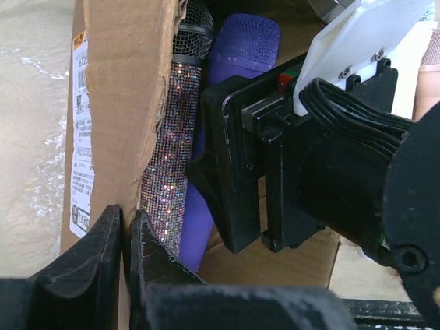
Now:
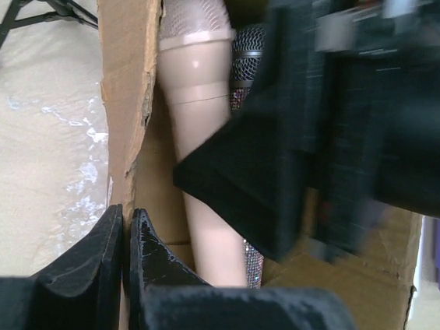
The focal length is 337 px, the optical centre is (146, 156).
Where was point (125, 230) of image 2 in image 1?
on the gripper
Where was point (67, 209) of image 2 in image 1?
[45, 163]
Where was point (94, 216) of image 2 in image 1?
[72, 170]
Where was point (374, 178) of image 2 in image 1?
moved
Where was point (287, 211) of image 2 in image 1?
moved
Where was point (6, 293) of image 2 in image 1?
on the gripper
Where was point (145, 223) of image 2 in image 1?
on the gripper
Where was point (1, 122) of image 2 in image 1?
out of view
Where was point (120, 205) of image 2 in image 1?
on the gripper
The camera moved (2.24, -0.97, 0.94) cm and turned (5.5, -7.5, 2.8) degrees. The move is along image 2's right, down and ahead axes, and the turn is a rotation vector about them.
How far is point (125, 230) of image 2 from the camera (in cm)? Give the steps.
In image 1: it moves with the camera, so can't triangulate
Depth ≈ 11.4 cm
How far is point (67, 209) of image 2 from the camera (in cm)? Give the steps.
In image 1: (45, 163)
Lens distortion: small
Without the rotation = (45, 163) rotated by (-5.5, 7.5, -2.8) degrees = (92, 199)
Shift in x = 92 − 67 = 25 px
Pixels from centre = 92 − 146 = -54 px
Depth = (focal length × move right − pixels from centre × move ahead) / shift = (337 × 2.24 − (-54) × 0.94) / 25 = (754.88 − (-50.76)) / 25 = 805.64 / 25 = 32.2 cm
